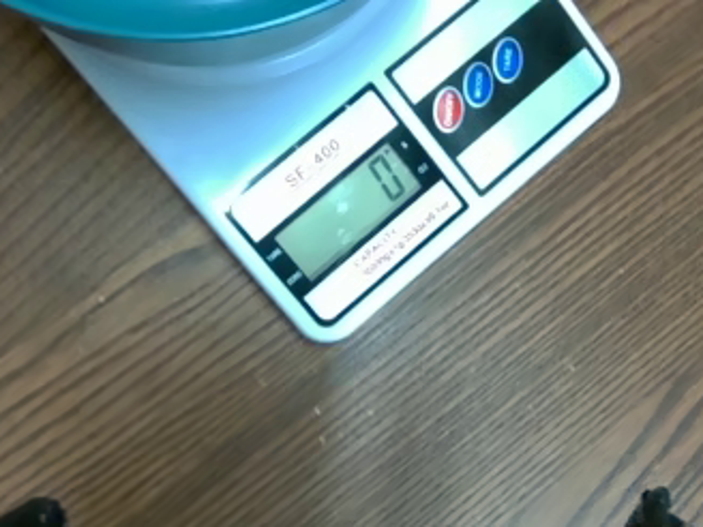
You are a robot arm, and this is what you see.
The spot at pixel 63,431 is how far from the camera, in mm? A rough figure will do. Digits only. 244
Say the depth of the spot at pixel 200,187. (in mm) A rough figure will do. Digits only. 234
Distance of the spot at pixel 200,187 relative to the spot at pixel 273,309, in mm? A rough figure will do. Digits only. 52
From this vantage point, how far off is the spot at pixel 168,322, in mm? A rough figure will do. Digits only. 250
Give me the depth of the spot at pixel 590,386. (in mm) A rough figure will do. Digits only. 264
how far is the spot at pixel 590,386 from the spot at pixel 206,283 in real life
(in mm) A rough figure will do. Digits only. 150
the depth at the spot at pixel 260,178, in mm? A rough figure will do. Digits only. 236
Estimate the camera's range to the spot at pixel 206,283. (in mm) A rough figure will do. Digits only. 253
